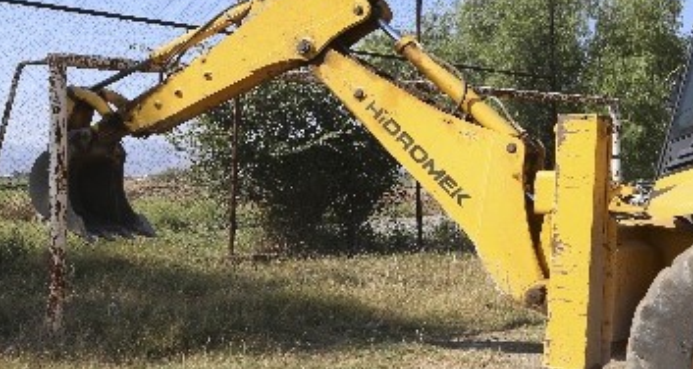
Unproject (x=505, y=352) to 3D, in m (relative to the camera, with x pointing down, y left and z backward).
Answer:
(1.17, -1.11, -7.69)

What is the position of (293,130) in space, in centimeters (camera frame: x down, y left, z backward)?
(-68, 66, -1371)

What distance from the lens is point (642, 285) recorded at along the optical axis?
4810 millimetres

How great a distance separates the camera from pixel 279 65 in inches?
265

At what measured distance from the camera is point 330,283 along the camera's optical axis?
33.1 feet

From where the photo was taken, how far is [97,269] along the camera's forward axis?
1044 cm

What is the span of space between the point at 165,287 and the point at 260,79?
3.13 meters

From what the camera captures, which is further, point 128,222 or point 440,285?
point 440,285

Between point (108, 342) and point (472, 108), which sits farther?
point (108, 342)

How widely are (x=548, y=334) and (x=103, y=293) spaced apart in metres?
5.15

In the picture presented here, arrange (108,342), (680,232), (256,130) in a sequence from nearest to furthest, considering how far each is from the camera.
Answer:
(680,232) → (108,342) → (256,130)

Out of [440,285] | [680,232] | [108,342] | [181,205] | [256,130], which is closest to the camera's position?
[680,232]

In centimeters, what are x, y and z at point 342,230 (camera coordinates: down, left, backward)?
(60, 5, -1440)

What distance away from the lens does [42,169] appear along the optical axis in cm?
756

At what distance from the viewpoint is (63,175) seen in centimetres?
737

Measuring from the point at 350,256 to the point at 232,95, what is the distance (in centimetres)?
655

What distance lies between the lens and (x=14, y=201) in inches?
464

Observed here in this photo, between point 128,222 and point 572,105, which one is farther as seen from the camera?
point 572,105

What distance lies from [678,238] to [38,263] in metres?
6.93

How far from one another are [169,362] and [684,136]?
12.3ft

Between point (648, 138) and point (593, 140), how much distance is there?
22.2m

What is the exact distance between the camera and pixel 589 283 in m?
4.37

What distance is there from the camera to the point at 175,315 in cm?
796
